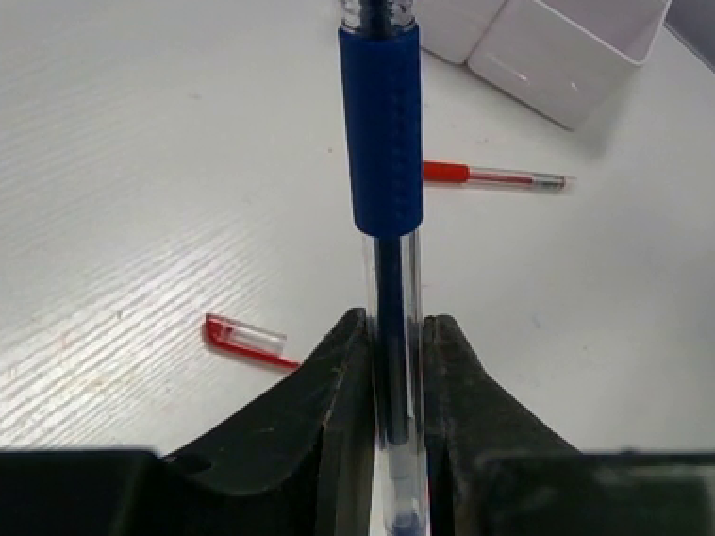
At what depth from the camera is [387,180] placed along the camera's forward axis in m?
0.102

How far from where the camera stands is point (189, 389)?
30.8cm

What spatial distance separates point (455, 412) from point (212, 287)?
255 mm

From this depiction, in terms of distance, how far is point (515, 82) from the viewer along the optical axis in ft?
1.549

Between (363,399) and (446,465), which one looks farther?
(363,399)

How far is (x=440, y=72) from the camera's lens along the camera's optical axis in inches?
18.60

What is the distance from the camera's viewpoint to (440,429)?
0.285ft

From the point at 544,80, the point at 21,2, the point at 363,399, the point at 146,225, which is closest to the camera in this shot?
the point at 363,399

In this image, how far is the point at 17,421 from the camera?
28.0 cm

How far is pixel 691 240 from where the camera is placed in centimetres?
47.8

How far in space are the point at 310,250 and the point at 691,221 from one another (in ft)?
0.929

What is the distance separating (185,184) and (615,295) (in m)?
0.249

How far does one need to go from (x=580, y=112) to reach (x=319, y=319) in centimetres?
24.3

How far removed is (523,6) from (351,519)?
386mm

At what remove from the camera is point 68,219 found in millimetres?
328

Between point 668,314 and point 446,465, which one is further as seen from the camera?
point 668,314

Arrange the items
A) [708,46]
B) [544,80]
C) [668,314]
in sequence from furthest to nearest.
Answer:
[708,46], [544,80], [668,314]

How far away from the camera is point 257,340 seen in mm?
328

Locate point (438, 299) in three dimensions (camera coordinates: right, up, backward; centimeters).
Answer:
(4.2, -1.6, -37.7)

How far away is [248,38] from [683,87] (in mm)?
364

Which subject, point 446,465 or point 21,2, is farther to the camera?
point 21,2

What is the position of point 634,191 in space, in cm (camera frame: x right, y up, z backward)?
(18.8, 5.2, -48.4)

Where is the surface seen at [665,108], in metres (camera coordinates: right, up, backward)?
(0.240, 0.124, -0.551)
